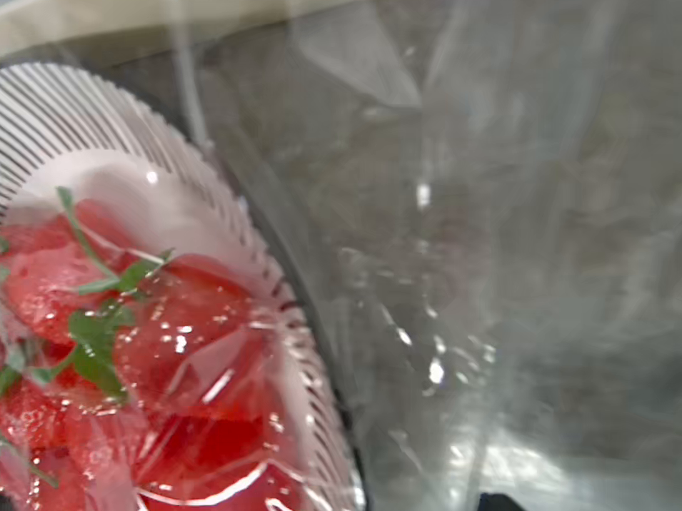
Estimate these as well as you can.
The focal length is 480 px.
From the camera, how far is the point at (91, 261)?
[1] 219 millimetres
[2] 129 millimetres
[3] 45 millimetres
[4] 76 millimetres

[2] 129 millimetres

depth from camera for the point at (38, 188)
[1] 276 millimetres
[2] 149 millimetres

[2] 149 millimetres

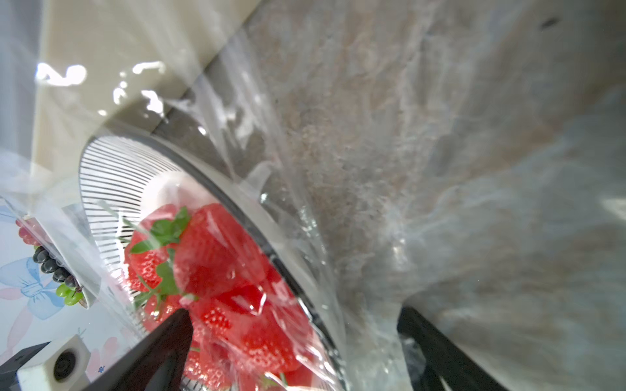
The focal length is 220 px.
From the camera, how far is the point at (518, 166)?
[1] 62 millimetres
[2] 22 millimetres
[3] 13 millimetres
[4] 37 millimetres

[1] 62 millimetres

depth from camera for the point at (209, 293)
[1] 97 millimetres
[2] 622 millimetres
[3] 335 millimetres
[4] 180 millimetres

[1] 97 millimetres

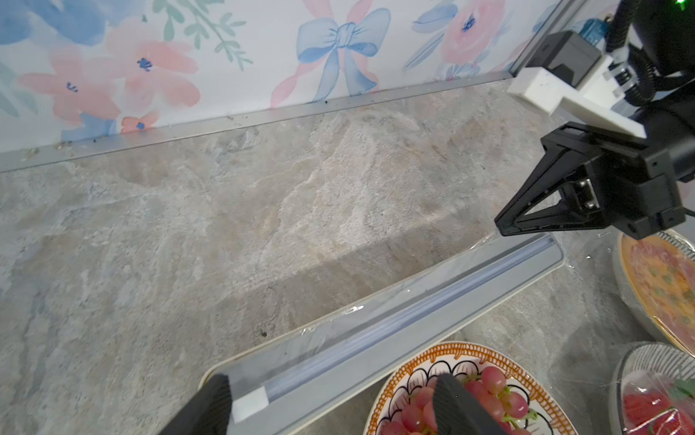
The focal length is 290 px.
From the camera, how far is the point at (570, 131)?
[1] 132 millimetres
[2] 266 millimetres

[2] 266 millimetres

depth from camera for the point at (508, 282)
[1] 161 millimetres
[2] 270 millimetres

[2] 270 millimetres

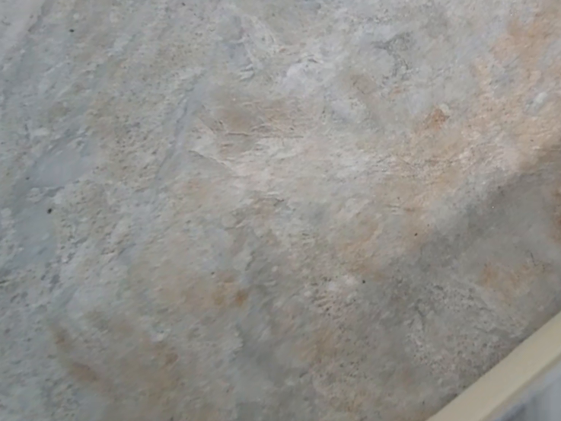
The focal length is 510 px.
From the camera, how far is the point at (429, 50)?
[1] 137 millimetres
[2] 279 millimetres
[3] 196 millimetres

[3] 196 millimetres

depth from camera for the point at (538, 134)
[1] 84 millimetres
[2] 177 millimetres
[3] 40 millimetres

[2] 177 millimetres

